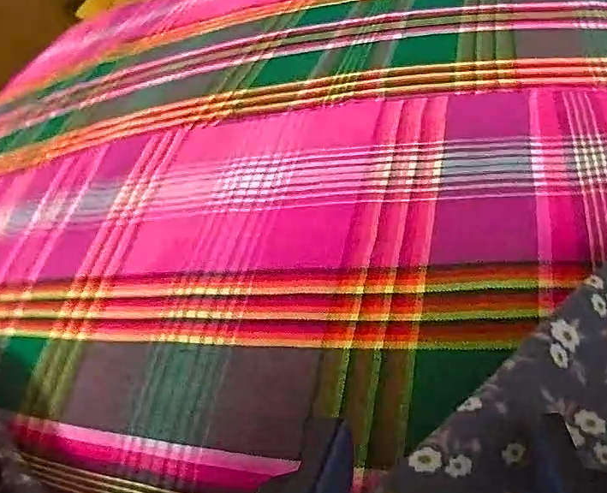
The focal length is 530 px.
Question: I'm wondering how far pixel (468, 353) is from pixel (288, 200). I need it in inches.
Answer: 4.1 in

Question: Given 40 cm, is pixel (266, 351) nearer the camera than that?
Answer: Yes

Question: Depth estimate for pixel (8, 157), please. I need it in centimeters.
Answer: 38.4 cm

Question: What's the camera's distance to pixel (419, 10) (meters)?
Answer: 0.304 m

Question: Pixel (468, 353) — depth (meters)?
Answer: 0.143 m

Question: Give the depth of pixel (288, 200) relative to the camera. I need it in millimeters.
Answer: 217 mm

